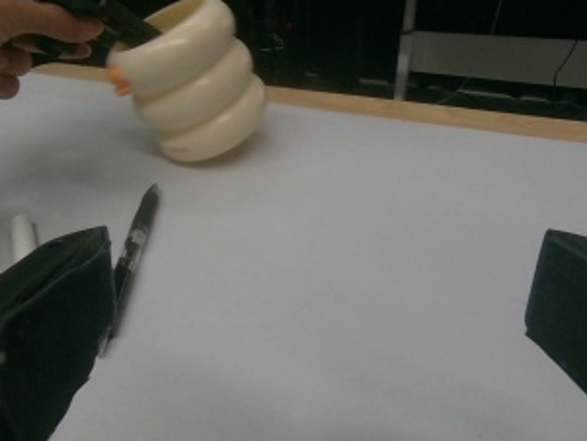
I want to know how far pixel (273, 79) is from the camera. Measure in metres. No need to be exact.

About 1.92 metres

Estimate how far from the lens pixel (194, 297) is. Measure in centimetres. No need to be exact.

About 23 centimetres

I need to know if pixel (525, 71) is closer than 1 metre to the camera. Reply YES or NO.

NO

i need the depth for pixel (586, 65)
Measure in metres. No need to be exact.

About 1.41 metres

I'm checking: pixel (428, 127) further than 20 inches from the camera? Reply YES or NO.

NO

